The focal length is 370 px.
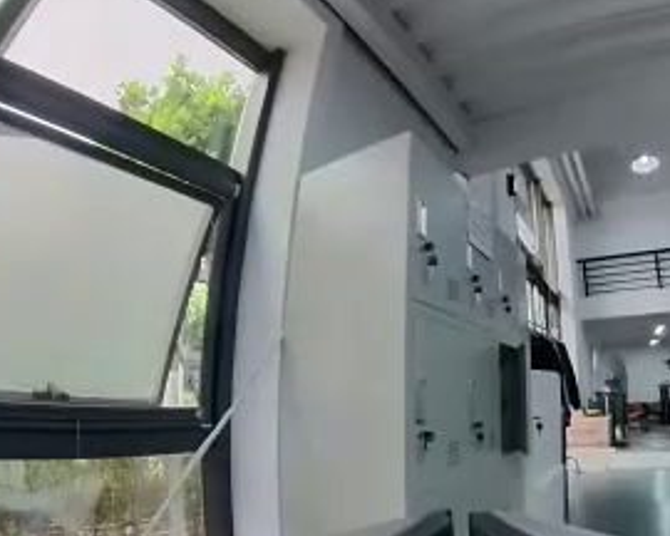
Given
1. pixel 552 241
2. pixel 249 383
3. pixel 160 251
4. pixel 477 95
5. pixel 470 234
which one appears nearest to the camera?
pixel 249 383

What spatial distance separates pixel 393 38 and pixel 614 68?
119.5cm

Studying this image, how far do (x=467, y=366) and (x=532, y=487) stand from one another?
2.450 ft

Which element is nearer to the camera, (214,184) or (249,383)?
(249,383)

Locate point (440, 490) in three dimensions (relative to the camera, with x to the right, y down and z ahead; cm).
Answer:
(22.7, 52.8, 76.5)

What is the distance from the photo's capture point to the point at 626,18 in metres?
1.292

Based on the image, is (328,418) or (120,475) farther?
(120,475)

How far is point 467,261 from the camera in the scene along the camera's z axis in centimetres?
109.6

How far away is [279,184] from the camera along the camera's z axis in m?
1.288

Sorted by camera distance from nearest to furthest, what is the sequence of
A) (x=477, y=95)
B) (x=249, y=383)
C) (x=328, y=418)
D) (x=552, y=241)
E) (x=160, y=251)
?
(x=328, y=418)
(x=249, y=383)
(x=160, y=251)
(x=477, y=95)
(x=552, y=241)

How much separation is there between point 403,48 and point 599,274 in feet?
13.191

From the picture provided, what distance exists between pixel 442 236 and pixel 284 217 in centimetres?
50.2

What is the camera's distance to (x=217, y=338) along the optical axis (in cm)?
122.1

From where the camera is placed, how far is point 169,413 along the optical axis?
3.525 feet

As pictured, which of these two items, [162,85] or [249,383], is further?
[162,85]

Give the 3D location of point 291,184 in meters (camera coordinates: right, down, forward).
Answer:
(-0.141, -0.264, 1.237)

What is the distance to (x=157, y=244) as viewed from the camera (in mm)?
1299

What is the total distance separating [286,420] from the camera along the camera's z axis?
97.7 cm

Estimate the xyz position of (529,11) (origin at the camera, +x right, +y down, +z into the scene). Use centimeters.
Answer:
(80.9, -124.9, 145.7)

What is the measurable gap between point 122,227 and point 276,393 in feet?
2.372

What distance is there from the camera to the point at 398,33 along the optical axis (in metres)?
1.687

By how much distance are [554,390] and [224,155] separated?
180.4 centimetres

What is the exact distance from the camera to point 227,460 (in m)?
1.121
